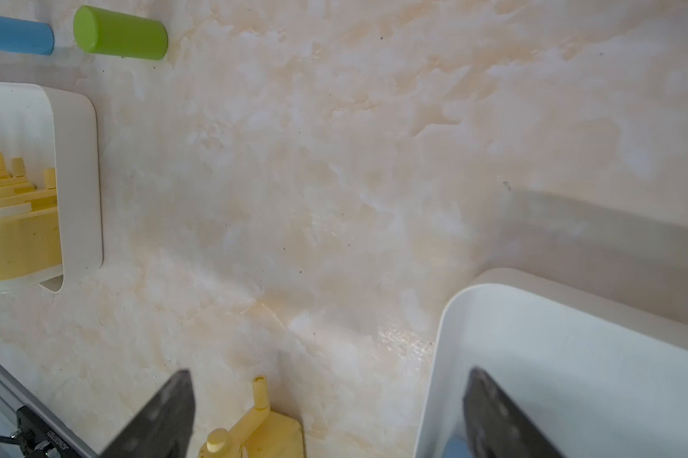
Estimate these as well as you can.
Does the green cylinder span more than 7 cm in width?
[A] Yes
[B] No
B
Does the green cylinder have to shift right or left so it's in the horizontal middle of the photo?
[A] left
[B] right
B
